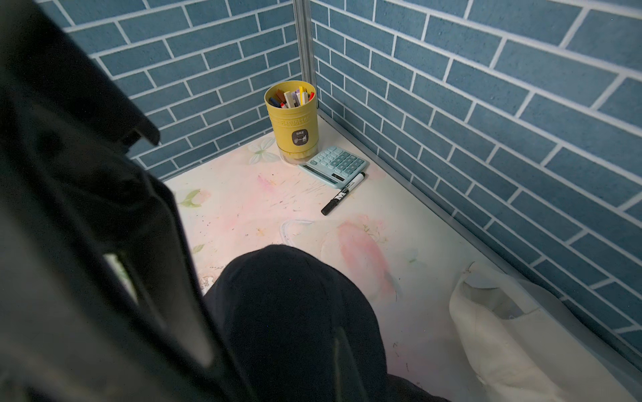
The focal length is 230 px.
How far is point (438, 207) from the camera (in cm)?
52.1
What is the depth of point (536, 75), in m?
0.286
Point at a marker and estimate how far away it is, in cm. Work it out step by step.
Location: (359, 176)
Endpoints: (322, 213), (364, 173)
Span in the image = √((364 - 322)² + (213 - 173)²) = 58 px
True span ≈ 14.4 cm
Depth = focal length · true span / span in the image = 230 · 14.4 / 58 = 57.1 cm
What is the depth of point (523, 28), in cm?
27.6
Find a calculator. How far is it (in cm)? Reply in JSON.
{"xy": [333, 166], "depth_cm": 56.8}
